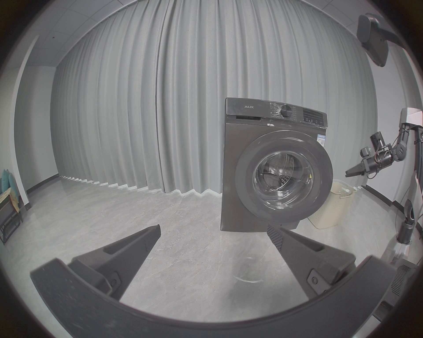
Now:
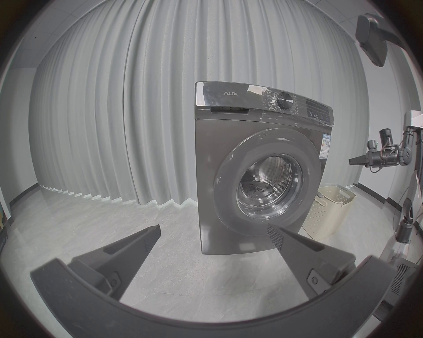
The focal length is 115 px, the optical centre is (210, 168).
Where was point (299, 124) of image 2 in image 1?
[297, 127]
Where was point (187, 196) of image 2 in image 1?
[207, 186]
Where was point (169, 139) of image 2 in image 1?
[195, 137]
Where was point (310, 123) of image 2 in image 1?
[306, 127]
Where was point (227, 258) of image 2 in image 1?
[241, 235]
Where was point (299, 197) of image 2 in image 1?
[300, 183]
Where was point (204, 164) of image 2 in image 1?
[230, 154]
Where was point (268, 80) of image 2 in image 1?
[278, 85]
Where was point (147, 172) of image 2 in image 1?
[174, 165]
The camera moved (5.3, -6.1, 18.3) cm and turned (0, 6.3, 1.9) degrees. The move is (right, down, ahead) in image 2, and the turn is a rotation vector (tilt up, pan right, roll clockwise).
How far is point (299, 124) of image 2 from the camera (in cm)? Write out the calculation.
Match in image 1: (297, 127)
Lens distortion: too large to triangulate
Depth: about 33.6 cm
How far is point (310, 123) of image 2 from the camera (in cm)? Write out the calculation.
Match in image 1: (306, 127)
Lens distortion: too large to triangulate
Depth: about 33.0 cm
